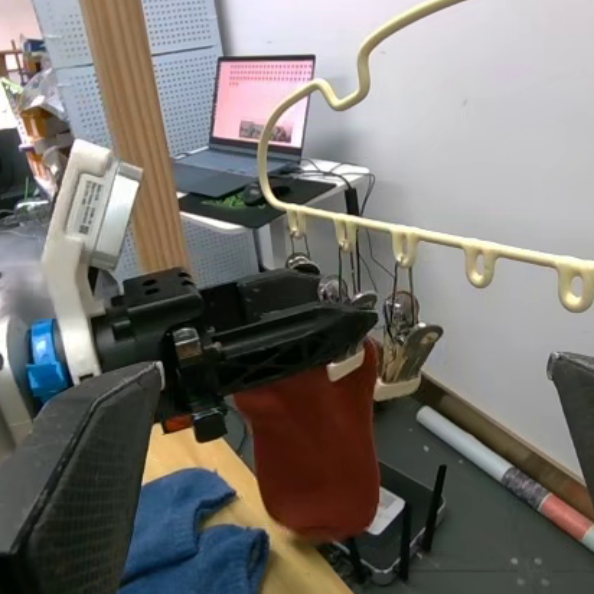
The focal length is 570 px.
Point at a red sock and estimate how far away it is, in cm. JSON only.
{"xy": [312, 423], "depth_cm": 29.8}
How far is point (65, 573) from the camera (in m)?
0.065
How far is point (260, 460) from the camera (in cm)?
32.6
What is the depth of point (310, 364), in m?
0.228
